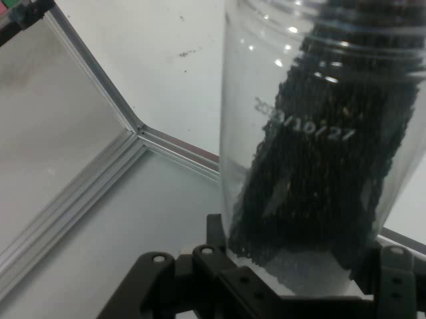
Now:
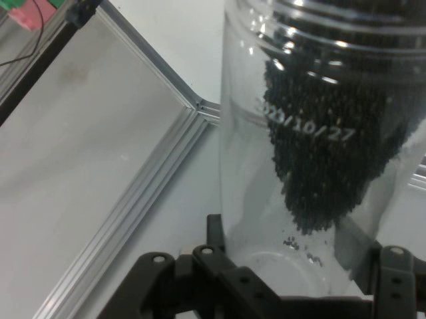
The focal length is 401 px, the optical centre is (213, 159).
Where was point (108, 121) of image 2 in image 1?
[40, 131]
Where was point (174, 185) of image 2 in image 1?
[100, 208]
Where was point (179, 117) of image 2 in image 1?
[117, 138]
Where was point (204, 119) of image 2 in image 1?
[143, 144]
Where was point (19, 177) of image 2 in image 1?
out of view
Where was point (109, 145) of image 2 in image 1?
[37, 156]
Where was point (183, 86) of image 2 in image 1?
[126, 107]
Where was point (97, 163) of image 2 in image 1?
[20, 173]
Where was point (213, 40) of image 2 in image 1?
[161, 66]
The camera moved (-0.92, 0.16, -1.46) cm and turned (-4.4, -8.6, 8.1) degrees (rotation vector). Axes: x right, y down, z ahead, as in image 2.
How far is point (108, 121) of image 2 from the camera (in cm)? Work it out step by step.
In image 1: (40, 131)
Lens distortion: small
Without the rotation = (40, 131) rotated by (4.4, 8.6, -8.1) degrees = (102, 122)
Shift in x = 102 - 108 = -6 px, too small to triangulate
Depth by eye ≈ 142.5 cm
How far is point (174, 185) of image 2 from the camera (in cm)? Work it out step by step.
In image 1: (100, 208)
Lens distortion: small
Without the rotation = (100, 208) rotated by (4.4, 8.6, -8.1) degrees = (169, 187)
Shift in x = 169 - 174 = -5 px, too small to triangulate
Depth by eye ≈ 103.5 cm
